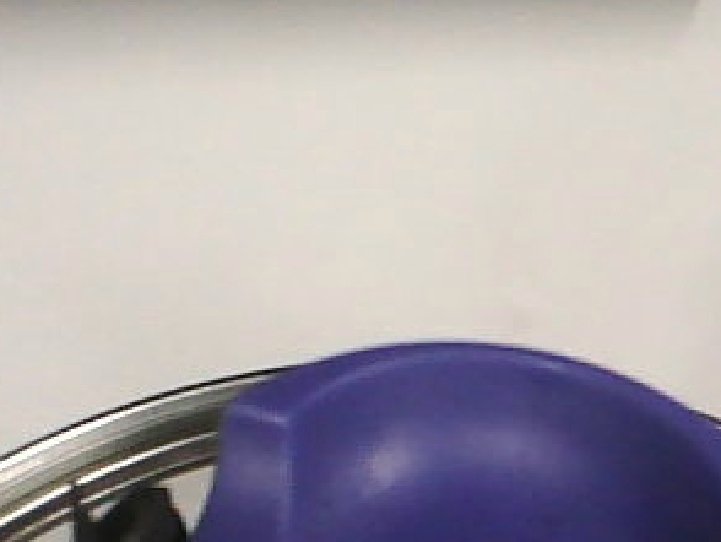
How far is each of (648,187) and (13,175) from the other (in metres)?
0.29

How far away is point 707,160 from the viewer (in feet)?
1.93

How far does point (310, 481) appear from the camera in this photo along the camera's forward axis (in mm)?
110

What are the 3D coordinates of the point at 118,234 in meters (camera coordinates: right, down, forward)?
(-0.095, -0.015, 0.489)

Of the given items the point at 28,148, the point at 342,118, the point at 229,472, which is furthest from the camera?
the point at 342,118

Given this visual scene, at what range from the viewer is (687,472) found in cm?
11.0

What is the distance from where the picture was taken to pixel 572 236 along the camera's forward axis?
57.2cm

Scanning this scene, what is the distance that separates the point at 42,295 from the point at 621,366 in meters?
0.29

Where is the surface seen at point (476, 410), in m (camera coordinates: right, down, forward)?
(0.011, 0.014, 0.119)

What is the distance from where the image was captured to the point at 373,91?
0.51 metres

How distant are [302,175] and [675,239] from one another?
0.20 m

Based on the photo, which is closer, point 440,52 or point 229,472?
point 229,472

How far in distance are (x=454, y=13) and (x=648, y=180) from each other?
0.452 ft

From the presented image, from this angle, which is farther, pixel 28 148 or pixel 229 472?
pixel 28 148

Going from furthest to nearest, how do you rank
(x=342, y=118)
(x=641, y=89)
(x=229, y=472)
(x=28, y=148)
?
(x=641, y=89) → (x=342, y=118) → (x=28, y=148) → (x=229, y=472)

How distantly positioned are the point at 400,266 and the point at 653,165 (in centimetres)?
13.7

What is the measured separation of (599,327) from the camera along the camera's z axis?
0.60 meters

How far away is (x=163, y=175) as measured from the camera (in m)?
0.49

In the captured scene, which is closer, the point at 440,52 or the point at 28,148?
the point at 28,148

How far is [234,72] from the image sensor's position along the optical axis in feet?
1.58

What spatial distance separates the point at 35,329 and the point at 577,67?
0.847ft

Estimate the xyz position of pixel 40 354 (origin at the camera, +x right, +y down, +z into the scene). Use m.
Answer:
(-0.126, 0.033, 0.496)

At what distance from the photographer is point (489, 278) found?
0.56m
